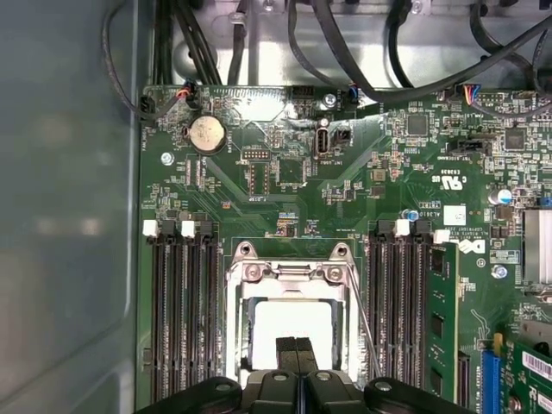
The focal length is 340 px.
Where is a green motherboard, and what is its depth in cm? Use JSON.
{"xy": [263, 176], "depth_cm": 19.9}
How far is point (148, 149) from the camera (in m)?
0.200
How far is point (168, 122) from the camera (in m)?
0.201
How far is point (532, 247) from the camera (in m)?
0.193
